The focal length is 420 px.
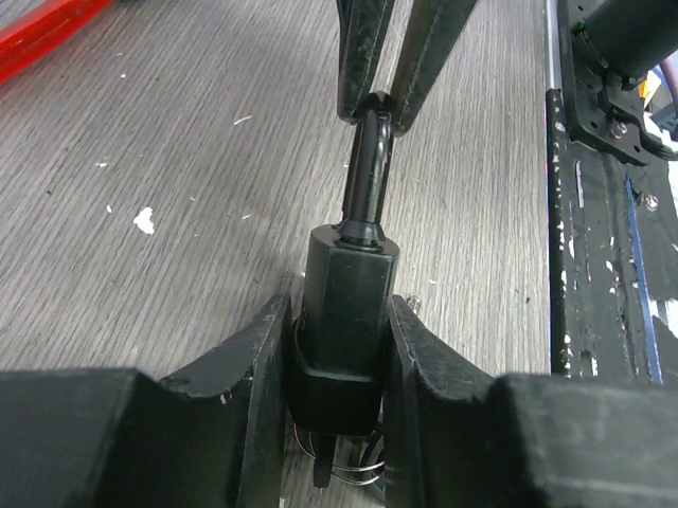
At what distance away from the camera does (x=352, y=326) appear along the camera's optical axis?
3.95 inches

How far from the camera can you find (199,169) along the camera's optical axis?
0.168 metres

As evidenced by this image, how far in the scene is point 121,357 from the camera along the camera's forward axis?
0.434 feet

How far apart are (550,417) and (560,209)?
243 mm

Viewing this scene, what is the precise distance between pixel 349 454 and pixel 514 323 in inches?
4.06

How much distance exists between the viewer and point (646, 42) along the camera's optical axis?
0.286m

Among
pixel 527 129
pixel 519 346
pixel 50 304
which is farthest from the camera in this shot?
pixel 527 129

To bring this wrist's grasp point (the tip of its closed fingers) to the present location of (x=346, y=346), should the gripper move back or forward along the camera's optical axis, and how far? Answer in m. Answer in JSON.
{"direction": "back", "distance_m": 0.049}

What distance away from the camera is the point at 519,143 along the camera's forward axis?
257 millimetres

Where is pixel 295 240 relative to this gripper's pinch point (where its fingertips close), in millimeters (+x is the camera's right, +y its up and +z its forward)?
(-16, 23, 22)

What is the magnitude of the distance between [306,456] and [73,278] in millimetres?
98

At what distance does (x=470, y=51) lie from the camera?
0.276 meters

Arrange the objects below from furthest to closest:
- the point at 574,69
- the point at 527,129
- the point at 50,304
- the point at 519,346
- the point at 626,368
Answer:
the point at 574,69 → the point at 527,129 → the point at 626,368 → the point at 519,346 → the point at 50,304

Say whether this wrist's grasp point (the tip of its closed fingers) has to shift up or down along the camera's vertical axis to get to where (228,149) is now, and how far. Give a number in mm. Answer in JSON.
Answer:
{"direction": "up", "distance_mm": 62}

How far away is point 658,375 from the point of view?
218 mm

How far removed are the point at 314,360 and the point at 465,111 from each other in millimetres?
203

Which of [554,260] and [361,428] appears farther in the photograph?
[554,260]

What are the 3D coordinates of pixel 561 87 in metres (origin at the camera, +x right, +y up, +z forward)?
(0.164, 0.125, 0.303)

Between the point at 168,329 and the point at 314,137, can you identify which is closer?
the point at 168,329

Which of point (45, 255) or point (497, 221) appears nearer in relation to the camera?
point (45, 255)

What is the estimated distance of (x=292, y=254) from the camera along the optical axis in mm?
169

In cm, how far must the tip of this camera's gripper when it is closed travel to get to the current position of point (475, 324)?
7.8

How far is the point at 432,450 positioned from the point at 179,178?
0.139 meters

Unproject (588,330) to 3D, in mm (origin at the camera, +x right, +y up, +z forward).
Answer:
(131, -39, 216)

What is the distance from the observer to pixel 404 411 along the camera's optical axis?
3.57 inches

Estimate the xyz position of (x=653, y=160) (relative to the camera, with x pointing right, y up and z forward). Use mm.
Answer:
(233, 71, 305)

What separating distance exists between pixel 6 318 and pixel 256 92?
13.4 centimetres
